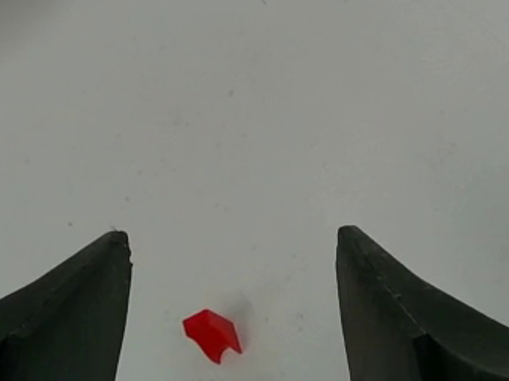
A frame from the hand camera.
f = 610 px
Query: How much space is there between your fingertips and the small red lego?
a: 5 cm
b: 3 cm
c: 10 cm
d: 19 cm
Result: d
